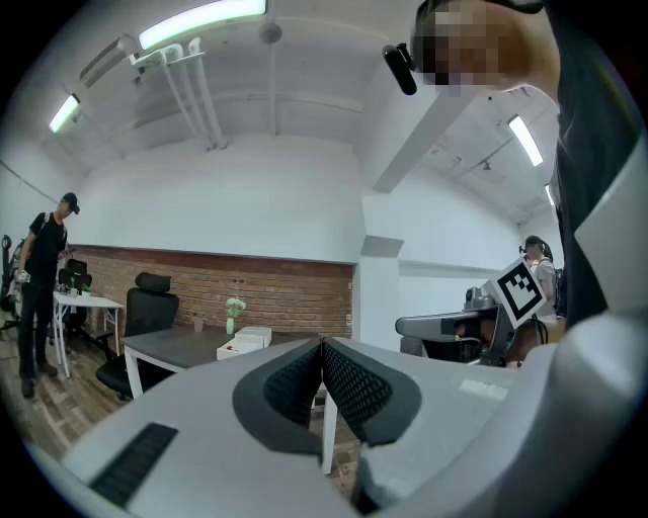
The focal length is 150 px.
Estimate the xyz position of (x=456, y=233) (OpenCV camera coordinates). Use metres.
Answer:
(1.921, -0.378, 1.802)

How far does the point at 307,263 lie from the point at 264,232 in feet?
1.658

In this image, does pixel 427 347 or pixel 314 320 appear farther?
pixel 314 320

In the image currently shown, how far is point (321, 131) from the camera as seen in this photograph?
170.0 centimetres

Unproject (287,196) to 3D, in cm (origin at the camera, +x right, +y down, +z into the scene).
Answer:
(-37.8, -64.0, 147.6)

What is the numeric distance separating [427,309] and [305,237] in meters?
1.657

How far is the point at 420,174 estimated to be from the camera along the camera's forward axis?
1948 mm

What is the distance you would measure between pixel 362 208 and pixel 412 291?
3.634 ft

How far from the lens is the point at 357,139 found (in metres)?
1.726

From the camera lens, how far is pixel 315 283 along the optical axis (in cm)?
146.4

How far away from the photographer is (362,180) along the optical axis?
5.094 feet

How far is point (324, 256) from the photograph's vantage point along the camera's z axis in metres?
1.397

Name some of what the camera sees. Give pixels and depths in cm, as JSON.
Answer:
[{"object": "box", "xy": [244, 342], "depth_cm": 82.6}]

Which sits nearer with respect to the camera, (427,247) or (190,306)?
(190,306)

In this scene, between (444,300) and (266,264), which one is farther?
(444,300)

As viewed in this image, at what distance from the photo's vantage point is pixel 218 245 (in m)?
1.244

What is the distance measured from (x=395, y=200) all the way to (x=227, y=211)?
5.595 ft

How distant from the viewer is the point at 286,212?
56.43 inches
